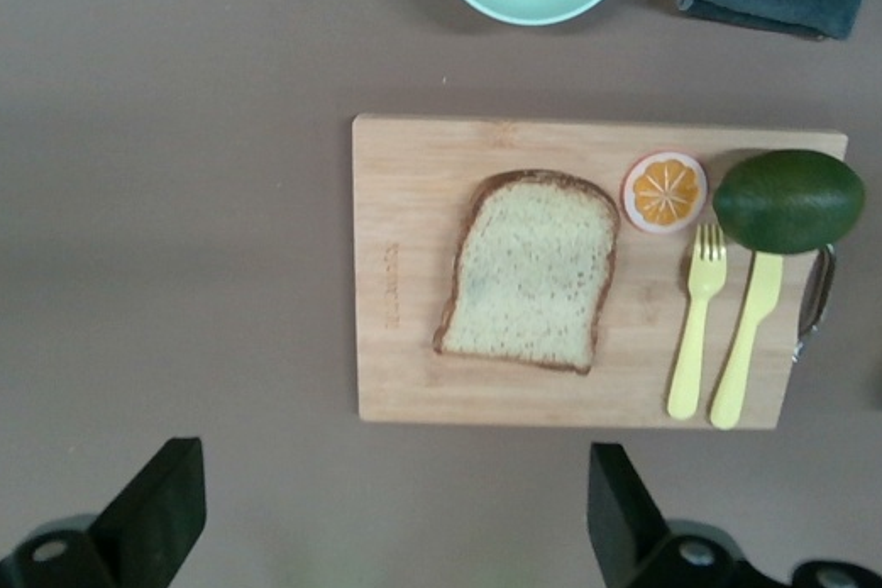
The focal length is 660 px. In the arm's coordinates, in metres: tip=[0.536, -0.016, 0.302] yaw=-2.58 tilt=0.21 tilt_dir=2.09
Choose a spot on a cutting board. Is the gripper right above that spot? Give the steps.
Cutting board: pixel (420, 166)
Spot straight below the gripper: (428, 169)
Error right in the image: about -0.005 m
Error up in the image: about 0.002 m
Image right, in the arm's axes = (cos(yaw), sin(yaw)) = (cos(-2.58), sin(-2.58)) = (-0.846, -0.533)
Image up, in the arm's axes = (-sin(yaw), cos(yaw)) = (0.533, -0.846)
Move = error right * image right + error up * image up = -0.005 * (-0.846, -0.533) + 0.002 * (0.533, -0.846) = (0.005, 0.001) m
Goal = tip + move = (0.536, -0.016) + (0.005, 0.001) = (0.541, -0.015) m
Length of the move = sqrt(0.005^2 + 0.001^2) = 0.005 m
Lined up (within 0.02 m)? 0.005 < 0.02, so yes
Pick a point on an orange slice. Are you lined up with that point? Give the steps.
Orange slice: pixel (666, 187)
Spot straight below the gripper: (428, 169)
Error right in the image: about 0.160 m
Error up in the image: about -0.012 m
Image right, in the arm's axes = (cos(yaw), sin(yaw)) = (cos(-2.58), sin(-2.58)) = (-0.846, -0.533)
Image up, in the arm's axes = (-sin(yaw), cos(yaw)) = (0.533, -0.846)
Move = error right * image right + error up * image up = 0.160 * (-0.846, -0.533) + (-0.012) * (0.533, -0.846) = (-0.142, -0.075) m
Goal = tip + move = (0.536, -0.016) + (-0.142, -0.075) = (0.394, -0.091) m
Length of the move = sqrt((-0.142)^2 + (-0.075)^2) = 0.161 m
Lined up (within 0.02 m)? 0.161 >= 0.02, so no
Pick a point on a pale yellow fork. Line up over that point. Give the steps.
Pale yellow fork: pixel (706, 277)
Spot straight below the gripper: (428, 169)
Error right in the image: about 0.194 m
Error up in the image: about -0.077 m
Image right, in the arm's axes = (cos(yaw), sin(yaw)) = (cos(-2.58), sin(-2.58)) = (-0.846, -0.533)
Image up, in the arm's axes = (-sin(yaw), cos(yaw)) = (0.533, -0.846)
Move = error right * image right + error up * image up = 0.194 * (-0.846, -0.533) + (-0.077) * (0.533, -0.846) = (-0.205, -0.038) m
Goal = tip + move = (0.536, -0.016) + (-0.205, -0.038) = (0.331, -0.054) m
Length of the move = sqrt((-0.205)^2 + (-0.038)^2) = 0.208 m
Lined up to begin with (within 0.02 m)? 0.208 >= 0.02, so no
